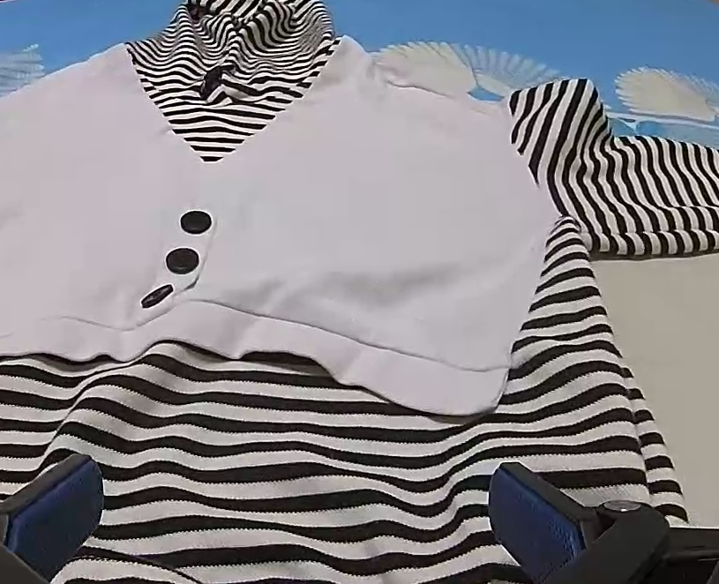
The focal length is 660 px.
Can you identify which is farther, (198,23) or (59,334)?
(198,23)

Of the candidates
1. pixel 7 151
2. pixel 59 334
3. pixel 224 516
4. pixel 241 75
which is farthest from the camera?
pixel 241 75

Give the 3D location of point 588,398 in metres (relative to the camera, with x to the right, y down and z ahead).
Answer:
(0.106, 0.048, 0.290)

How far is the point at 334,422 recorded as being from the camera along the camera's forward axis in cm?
31.1

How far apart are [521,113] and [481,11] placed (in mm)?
388

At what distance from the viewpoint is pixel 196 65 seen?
615mm

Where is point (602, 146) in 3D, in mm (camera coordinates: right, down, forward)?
(213, -127, 540)

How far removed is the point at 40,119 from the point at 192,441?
1.239ft

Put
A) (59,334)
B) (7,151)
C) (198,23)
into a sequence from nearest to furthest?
(59,334) → (7,151) → (198,23)

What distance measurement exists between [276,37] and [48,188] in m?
0.348

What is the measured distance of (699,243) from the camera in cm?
45.0

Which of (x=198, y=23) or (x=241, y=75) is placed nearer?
(x=241, y=75)

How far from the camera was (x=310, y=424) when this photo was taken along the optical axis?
12.16 inches

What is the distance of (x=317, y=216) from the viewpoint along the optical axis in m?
0.430

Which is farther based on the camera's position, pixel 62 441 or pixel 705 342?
pixel 705 342

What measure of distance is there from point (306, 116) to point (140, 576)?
0.418 m

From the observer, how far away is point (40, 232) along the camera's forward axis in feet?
1.330

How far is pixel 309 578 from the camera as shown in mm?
247

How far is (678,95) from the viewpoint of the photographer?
2.288 feet

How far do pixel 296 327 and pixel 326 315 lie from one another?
18 mm

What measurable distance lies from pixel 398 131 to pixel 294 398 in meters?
0.285

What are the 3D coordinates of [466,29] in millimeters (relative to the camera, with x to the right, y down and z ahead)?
(140, -332, 787)

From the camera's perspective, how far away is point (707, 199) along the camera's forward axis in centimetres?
49.5
